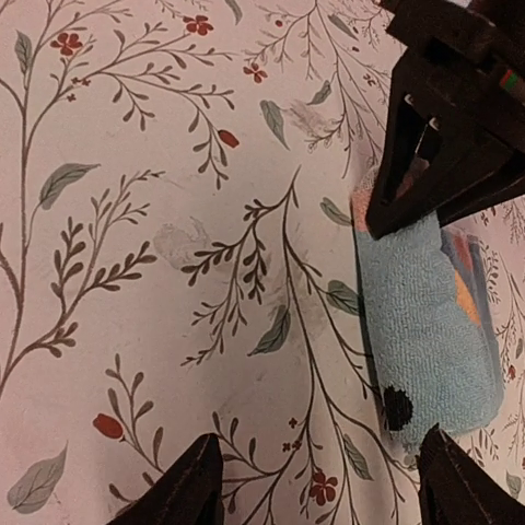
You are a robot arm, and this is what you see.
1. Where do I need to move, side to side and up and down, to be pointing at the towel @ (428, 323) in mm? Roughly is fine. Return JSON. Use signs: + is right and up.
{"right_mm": 44, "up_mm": 1}
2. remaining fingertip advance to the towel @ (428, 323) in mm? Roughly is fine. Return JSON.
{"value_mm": 59}
